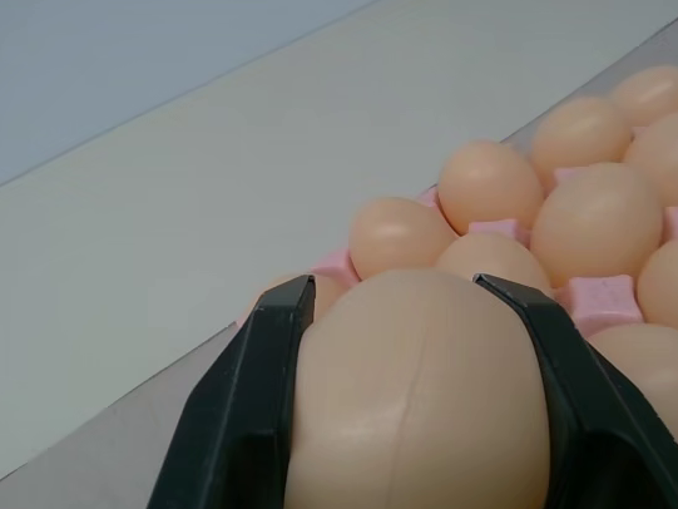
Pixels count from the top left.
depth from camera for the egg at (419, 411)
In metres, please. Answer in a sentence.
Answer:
The egg at (419, 411) sits 0.060 metres from the camera.
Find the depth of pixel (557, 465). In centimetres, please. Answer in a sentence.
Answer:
The depth of pixel (557, 465) is 6.1 centimetres.
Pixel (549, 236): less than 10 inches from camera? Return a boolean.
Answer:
true
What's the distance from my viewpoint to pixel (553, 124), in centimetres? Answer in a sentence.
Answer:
Relative to the camera, pixel (553, 124) sits at a depth of 21.1 centimetres.
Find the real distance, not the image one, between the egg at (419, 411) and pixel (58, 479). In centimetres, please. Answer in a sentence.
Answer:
The egg at (419, 411) and pixel (58, 479) sit about 18.9 centimetres from each other.
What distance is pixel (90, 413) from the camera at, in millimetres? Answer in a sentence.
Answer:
Pixel (90, 413) lies at roughly 214 millimetres from the camera.
